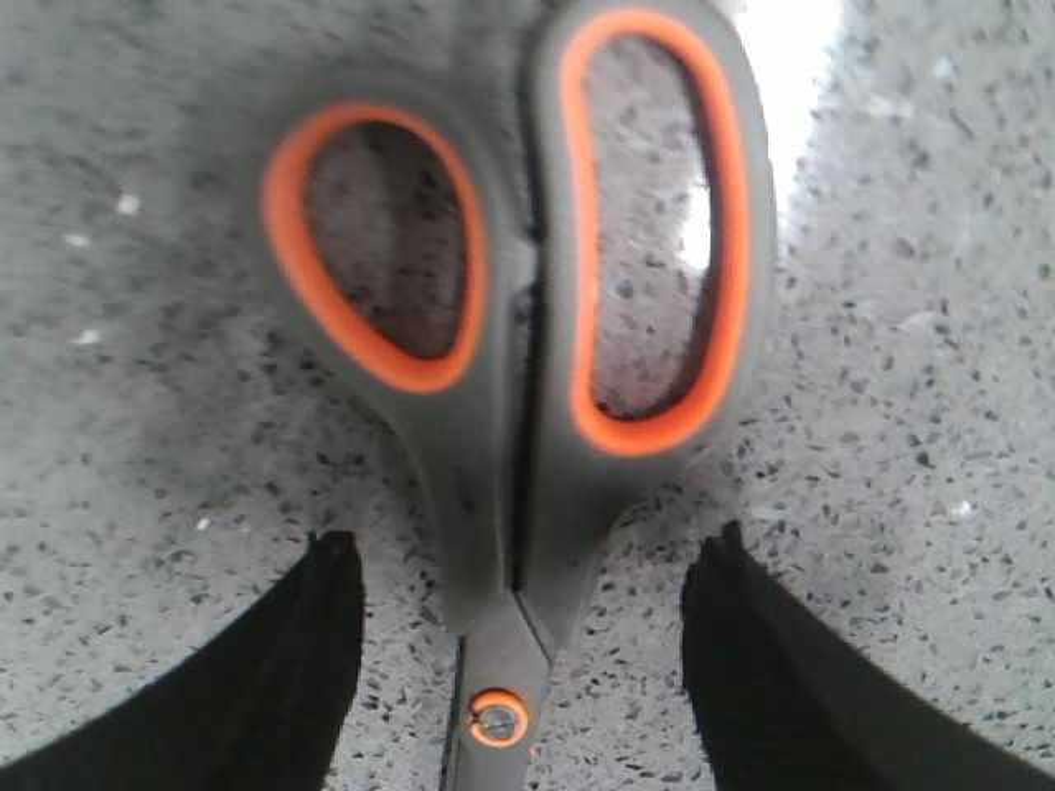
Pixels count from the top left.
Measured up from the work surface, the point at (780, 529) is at 0.0 cm.
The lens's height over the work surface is 13.0 cm.
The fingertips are 2.8 cm off the work surface.
